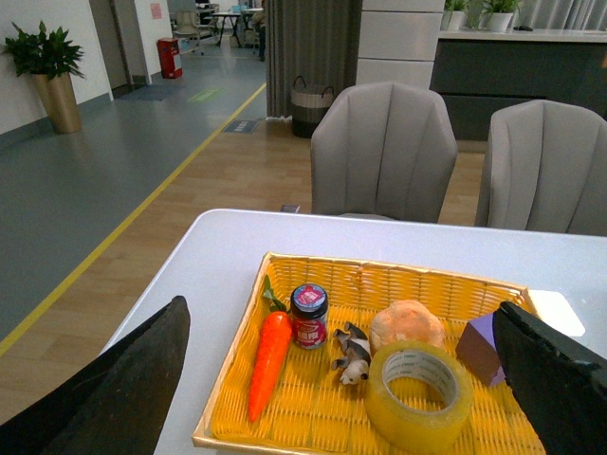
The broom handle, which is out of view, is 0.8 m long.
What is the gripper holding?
Nothing
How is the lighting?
The scene is evenly lit and clear enough to make out the objects.
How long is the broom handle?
0.8 m
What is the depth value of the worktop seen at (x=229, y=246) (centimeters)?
73.6 cm
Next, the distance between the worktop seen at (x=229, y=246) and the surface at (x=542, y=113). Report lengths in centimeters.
84.5 cm
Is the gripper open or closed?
The gripper is open.
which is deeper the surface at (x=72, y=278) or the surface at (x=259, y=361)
the surface at (x=72, y=278)
